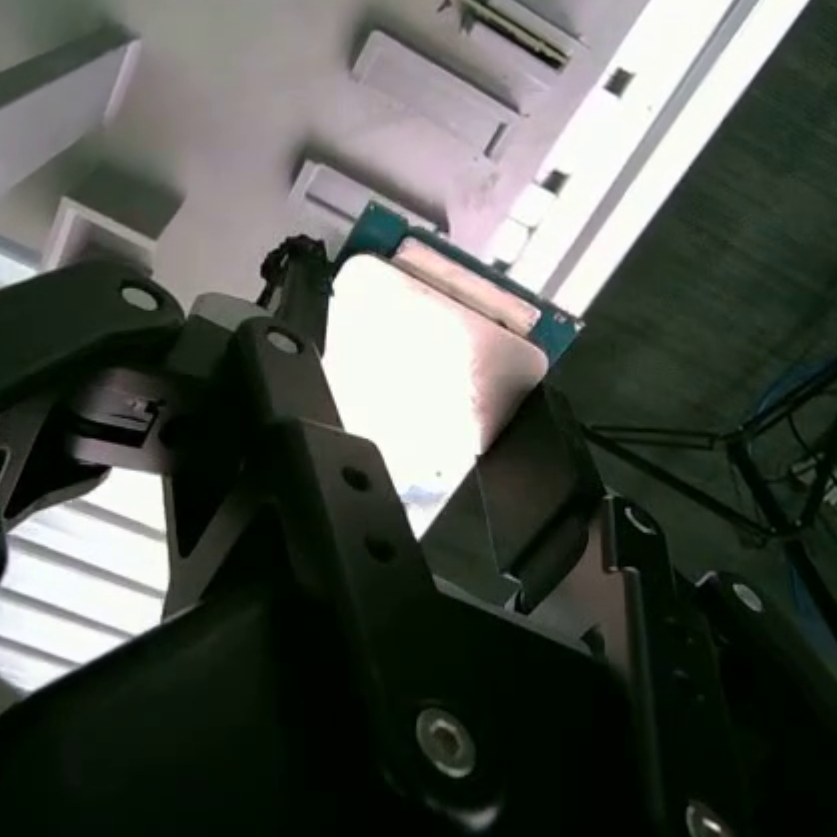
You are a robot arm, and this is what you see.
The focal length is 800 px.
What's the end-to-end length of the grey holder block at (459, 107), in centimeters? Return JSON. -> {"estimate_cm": 5.5}
